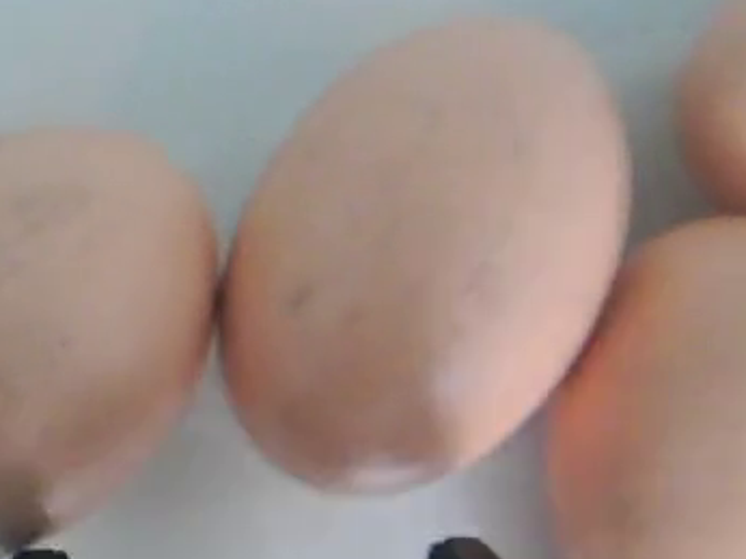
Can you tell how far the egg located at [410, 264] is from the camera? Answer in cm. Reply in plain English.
Along the camera's viewing axis, the egg located at [410, 264] is 11.4 cm out.
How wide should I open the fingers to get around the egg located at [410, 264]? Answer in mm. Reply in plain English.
The width of the egg located at [410, 264] is 41 mm.
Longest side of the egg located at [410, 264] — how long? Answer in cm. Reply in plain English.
The maximum extent of the egg located at [410, 264] is roughly 6.0 cm.
